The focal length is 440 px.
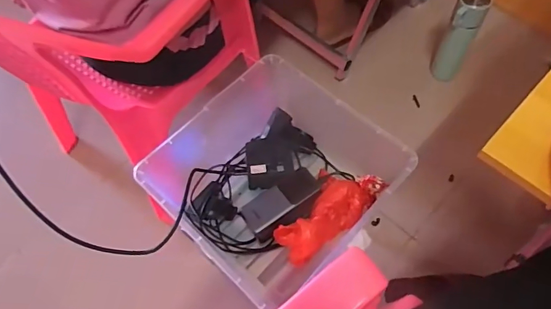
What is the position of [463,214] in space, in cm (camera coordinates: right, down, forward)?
(42.3, 13.6, 98.4)

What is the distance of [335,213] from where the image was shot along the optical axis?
695 mm

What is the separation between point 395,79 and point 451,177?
0.307 m

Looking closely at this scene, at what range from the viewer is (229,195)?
76.9cm

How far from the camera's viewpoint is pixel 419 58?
1.191 meters

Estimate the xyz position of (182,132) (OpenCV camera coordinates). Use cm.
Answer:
(-14.5, -3.4, 68.8)

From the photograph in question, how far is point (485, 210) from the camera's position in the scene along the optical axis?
98.4 cm

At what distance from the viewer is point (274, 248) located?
730 mm

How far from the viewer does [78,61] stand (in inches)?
33.38

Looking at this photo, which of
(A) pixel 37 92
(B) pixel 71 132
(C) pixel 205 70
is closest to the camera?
(C) pixel 205 70

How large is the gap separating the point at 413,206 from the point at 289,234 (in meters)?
0.412

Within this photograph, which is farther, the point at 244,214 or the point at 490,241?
the point at 490,241

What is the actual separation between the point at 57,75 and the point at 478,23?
0.843 m

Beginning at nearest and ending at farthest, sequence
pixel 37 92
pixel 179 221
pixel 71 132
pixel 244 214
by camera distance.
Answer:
pixel 179 221, pixel 244 214, pixel 37 92, pixel 71 132

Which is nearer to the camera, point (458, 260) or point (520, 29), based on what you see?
point (458, 260)

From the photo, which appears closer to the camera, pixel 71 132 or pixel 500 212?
pixel 500 212

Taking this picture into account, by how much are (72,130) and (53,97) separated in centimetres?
11.6

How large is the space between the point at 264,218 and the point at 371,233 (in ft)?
1.140

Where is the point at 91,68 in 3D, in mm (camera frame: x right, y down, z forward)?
(-350, -163, 838)

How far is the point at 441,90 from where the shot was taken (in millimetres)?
1120

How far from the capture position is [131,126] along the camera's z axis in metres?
0.764

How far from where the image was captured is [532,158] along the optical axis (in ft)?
1.486

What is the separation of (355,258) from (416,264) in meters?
0.605
